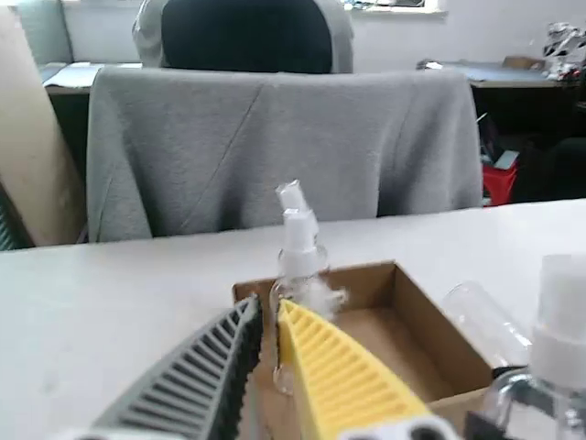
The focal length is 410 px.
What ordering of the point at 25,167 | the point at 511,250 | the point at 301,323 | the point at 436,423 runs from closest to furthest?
the point at 436,423 → the point at 301,323 → the point at 511,250 → the point at 25,167

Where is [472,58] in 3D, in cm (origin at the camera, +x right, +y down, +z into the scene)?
(96.1, -88.0, 224.1)

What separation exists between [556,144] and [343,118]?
4.844 feet

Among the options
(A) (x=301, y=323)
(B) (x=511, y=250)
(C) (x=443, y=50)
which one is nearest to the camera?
(A) (x=301, y=323)

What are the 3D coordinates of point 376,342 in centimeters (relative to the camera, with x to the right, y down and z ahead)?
(7.0, 10.3, 35.2)

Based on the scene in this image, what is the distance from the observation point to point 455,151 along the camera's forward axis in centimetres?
56.4

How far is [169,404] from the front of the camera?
0.08 metres

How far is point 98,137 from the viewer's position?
1.549ft

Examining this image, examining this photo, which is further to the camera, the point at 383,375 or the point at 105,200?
the point at 105,200

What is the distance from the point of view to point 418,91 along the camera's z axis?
1.657 ft

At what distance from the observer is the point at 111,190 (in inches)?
19.37

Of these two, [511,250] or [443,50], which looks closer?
[511,250]

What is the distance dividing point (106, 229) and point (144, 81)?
0.18 m

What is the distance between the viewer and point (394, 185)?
574 millimetres

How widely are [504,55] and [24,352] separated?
2548mm

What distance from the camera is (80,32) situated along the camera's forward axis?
202.0 cm

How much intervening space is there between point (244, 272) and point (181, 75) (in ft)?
0.73

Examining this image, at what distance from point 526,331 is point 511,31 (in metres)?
2.34

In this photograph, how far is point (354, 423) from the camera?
3.20 inches

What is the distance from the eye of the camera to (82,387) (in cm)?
31.8

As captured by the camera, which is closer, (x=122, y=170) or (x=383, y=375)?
(x=383, y=375)

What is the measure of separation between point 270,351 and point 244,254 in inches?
5.78

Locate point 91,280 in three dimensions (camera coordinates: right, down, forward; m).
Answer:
(-0.212, 0.061, 0.434)
